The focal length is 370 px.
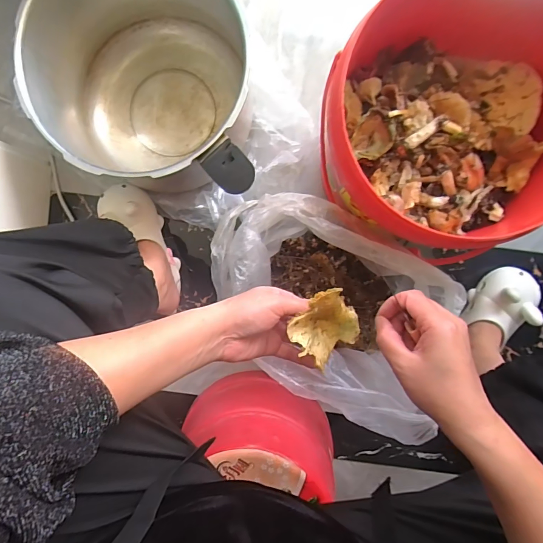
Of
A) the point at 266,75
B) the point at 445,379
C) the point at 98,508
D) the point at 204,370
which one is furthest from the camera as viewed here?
the point at 204,370

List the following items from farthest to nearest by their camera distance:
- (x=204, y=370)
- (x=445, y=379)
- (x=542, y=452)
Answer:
1. (x=204, y=370)
2. (x=542, y=452)
3. (x=445, y=379)

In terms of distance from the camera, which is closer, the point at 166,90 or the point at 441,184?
the point at 441,184

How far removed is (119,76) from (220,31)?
0.218 m

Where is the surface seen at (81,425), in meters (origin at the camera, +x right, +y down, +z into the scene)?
(-0.144, 0.117, 0.280)

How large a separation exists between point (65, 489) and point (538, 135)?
69.3 centimetres

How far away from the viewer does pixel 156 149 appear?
2.465 ft

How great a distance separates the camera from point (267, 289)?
391 millimetres

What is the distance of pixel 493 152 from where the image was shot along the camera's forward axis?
1.788ft

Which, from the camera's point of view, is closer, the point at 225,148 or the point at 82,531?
the point at 82,531

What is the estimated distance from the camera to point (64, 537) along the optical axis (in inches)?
12.35

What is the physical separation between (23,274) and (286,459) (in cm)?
39.9

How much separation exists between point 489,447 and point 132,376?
11.45 inches

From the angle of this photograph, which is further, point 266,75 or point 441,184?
point 266,75

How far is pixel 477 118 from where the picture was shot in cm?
52.1

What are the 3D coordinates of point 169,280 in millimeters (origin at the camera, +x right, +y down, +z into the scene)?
(-192, 17, 695)

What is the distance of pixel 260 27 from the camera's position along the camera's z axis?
730mm

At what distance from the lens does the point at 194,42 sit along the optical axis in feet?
2.305

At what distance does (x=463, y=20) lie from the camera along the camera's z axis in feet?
2.082

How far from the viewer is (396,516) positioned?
1.355 ft

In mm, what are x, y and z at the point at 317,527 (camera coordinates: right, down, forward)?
(44, 244, 353)

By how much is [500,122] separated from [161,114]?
0.591 metres

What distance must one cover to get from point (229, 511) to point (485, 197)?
51.6 centimetres
